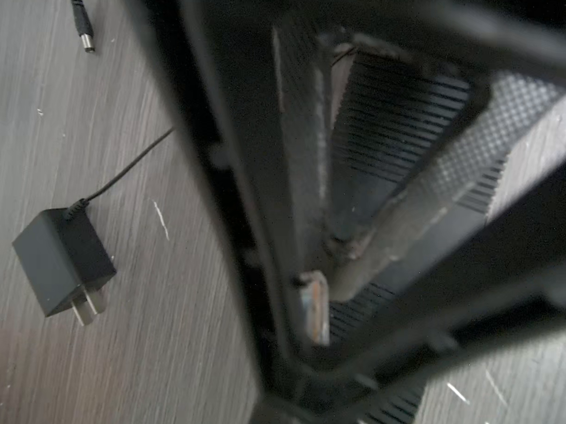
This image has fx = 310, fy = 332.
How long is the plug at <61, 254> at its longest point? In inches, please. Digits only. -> 2.8
